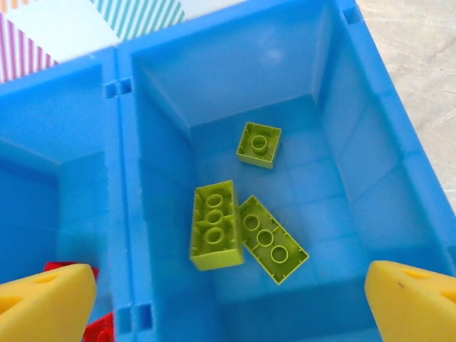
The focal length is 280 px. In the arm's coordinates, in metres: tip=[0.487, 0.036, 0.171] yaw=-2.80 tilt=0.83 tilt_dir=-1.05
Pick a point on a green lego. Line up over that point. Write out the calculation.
Green lego: pixel (268, 241)
Spot straight below the gripper: (263, 275)
Error right in the picture ≈ 0.007 m
Error up in the picture ≈ 0.025 m
Picture right, in the arm's axes = (cos(yaw), sin(yaw)) = (cos(-2.80), sin(-2.80)) = (-0.942, -0.335)
Picture up, in the arm's axes = (-sin(yaw), cos(yaw)) = (0.335, -0.942)
Move = error right × picture right + error up × picture up = 0.007 × (-0.942, -0.335) + 0.025 × (0.335, -0.942) = (0.002, -0.026) m
Target = tip + move = (0.487, 0.036) + (0.002, -0.026) = (0.489, 0.010) m
Length of the move = √(0.002² + (-0.026)²) = 0.026 m
Lined up before the move (within 0.02 m)? 0.026 ≥ 0.02, so no
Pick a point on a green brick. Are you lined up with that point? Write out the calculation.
Green brick: pixel (260, 140)
Spot straight below the gripper: (263, 275)
Error right in the picture ≈ 0.005 m
Error up in the picture ≈ 0.111 m
Picture right, in the arm's axes = (cos(yaw), sin(yaw)) = (cos(-2.80), sin(-2.80)) = (-0.942, -0.335)
Picture up, in the arm's axes = (-sin(yaw), cos(yaw)) = (0.335, -0.942)
Move = error right × picture right + error up × picture up = 0.005 × (-0.942, -0.335) + 0.111 × (0.335, -0.942) = (0.032, -0.106) m
Target = tip + move = (0.487, 0.036) + (0.032, -0.106) = (0.519, -0.070) m
Length of the move = √(0.032² + (-0.106)²) = 0.111 m
Lined up (within 0.02 m)? 0.111 ≥ 0.02, so no
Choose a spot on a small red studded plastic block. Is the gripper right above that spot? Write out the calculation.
Small red studded plastic block: pixel (100, 331)
Spot straight below the gripper: (263, 275)
Error right in the picture ≈ -0.128 m
Error up in the picture ≈ -0.041 m
Picture right, in the arm's axes = (cos(yaw), sin(yaw)) = (cos(-2.80), sin(-2.80)) = (-0.942, -0.335)
Picture up, in the arm's axes = (-sin(yaw), cos(yaw)) = (0.335, -0.942)
Move = error right × picture right + error up × picture up = -0.128 × (-0.942, -0.335) + (-0.041) × (0.335, -0.942) = (0.107, 0.082) m
Target = tip + move = (0.487, 0.036) + (0.107, 0.082) = (0.594, 0.118) m
Length of the move = √(0.107² + 0.082²) = 0.135 m
Lined up (within 0.02 m)? 0.135 ≥ 0.02, so no
